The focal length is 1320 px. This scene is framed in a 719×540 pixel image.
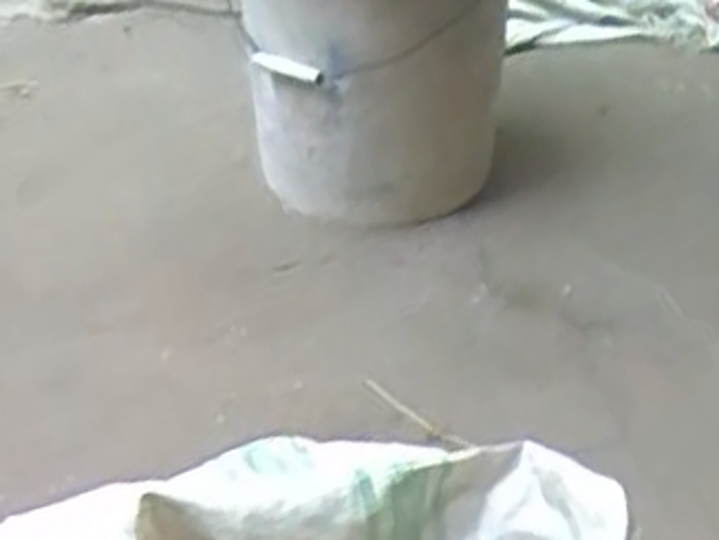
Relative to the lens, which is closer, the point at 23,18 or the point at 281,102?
the point at 281,102

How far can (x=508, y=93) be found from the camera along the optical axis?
1.544 metres

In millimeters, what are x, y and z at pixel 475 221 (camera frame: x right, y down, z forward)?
(120, -50, 1366)

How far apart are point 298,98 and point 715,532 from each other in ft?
1.761

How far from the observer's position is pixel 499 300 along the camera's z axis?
1.257 meters

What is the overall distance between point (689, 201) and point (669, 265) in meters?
0.143

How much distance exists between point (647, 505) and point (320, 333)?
0.322m

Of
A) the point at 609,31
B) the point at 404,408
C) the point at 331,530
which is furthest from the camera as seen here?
the point at 609,31

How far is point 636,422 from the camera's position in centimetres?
118.1

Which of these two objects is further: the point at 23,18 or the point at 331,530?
the point at 23,18

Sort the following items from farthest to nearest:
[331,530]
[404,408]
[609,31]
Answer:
[609,31] > [404,408] > [331,530]

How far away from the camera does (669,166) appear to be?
1.469 m

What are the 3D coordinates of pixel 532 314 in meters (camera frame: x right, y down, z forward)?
(0.164, 0.042, 1.249)

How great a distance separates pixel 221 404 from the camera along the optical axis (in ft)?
3.911

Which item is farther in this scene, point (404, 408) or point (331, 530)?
point (404, 408)

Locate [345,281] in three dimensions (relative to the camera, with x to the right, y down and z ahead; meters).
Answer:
(-0.013, 0.010, 1.234)

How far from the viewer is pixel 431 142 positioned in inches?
49.93

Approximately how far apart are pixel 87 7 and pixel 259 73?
61.2 centimetres

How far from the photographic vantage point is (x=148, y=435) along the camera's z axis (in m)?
1.203

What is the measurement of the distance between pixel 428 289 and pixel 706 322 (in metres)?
0.265

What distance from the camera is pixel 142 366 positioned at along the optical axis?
125.9 cm

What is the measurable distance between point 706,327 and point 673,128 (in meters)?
0.363

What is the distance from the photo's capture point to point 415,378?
1170 millimetres
